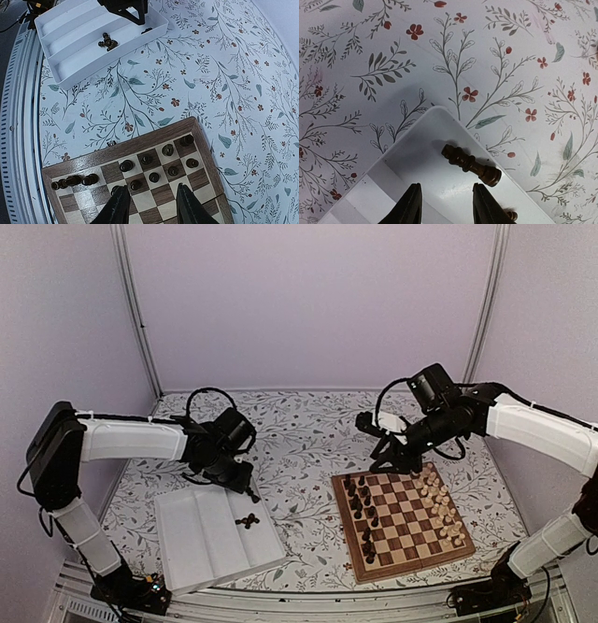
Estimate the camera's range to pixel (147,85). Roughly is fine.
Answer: 30 cm.
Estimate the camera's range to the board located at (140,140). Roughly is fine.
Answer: 25 cm.
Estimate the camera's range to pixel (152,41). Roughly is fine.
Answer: 33 cm.
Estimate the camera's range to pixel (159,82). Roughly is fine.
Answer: 30 cm.
